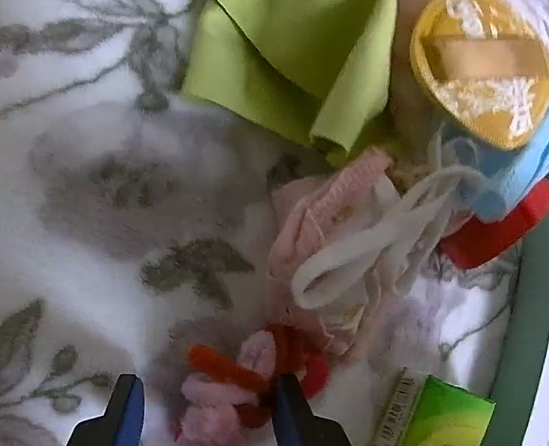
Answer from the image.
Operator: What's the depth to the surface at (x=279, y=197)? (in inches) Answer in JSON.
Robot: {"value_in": 5.4}
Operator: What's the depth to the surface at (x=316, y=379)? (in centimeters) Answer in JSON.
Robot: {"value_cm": 12.6}
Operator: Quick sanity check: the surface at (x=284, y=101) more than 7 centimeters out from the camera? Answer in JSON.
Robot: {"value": true}
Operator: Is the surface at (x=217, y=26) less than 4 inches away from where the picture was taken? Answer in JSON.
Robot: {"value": false}
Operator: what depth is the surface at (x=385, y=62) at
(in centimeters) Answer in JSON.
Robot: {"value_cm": 11.0}
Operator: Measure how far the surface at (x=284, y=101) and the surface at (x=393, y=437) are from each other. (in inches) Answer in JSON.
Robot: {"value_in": 5.1}
